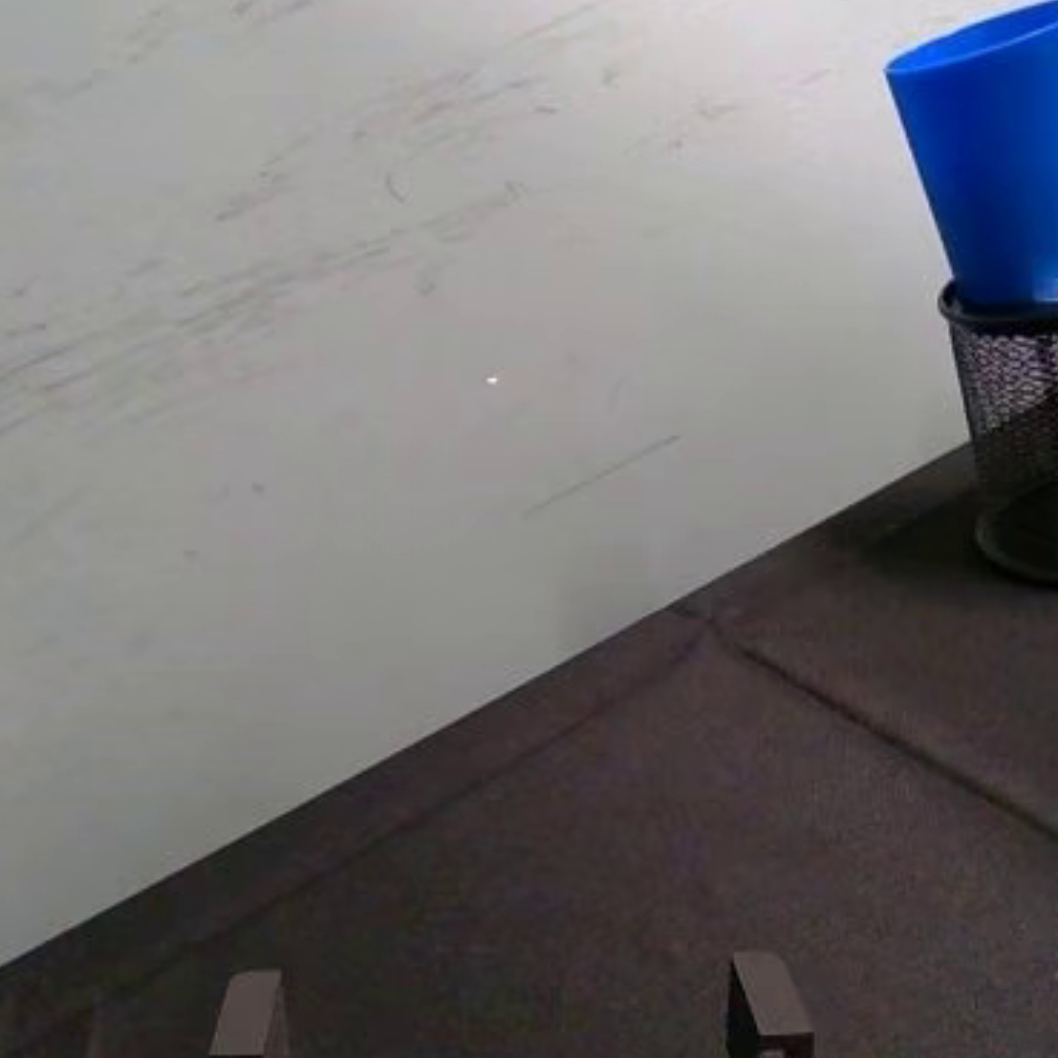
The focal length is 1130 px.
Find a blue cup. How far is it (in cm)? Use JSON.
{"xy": [996, 98], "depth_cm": 33.4}
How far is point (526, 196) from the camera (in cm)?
67.1
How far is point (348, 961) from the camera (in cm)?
35.6
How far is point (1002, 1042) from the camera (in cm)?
25.1
